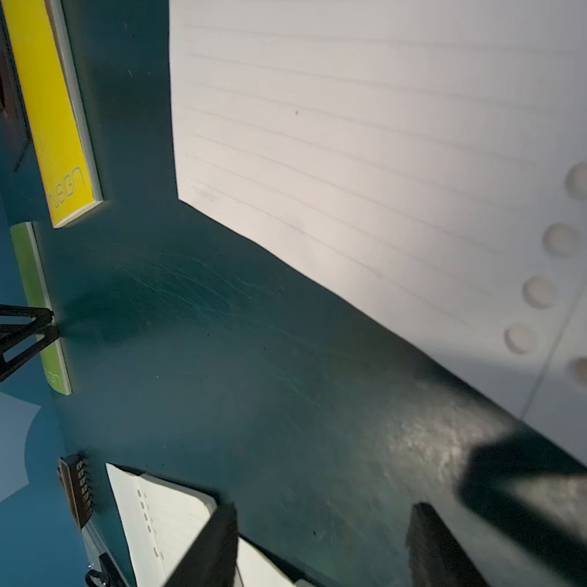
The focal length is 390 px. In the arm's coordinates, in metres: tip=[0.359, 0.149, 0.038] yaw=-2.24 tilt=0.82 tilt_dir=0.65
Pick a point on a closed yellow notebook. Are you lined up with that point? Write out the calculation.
Closed yellow notebook: at (55, 104)
Where the gripper would land, going straight down: (388, 483)
Gap right in the image ≈ -0.282 m
Gap up in the image ≈ 0.134 m
Image right, in the arm's axes = (cos(yaw), sin(yaw)) = (cos(-2.24), sin(-2.24)) = (-0.620, -0.784)
Image up, in the arm's axes = (-sin(yaw), cos(yaw)) = (0.784, -0.620)
Move = gap right * image right + gap up * image up = -0.282 * (-0.620, -0.784) + 0.134 * (0.784, -0.620) = (0.280, 0.138) m
New position = tip + move = (0.359, 0.149) + (0.280, 0.138) = (0.639, 0.287) m
Distance to move = sqrt(0.280^2 + 0.138^2) = 0.312 m
Lined up (within 0.02 m)? 0.312 >= 0.02, so no
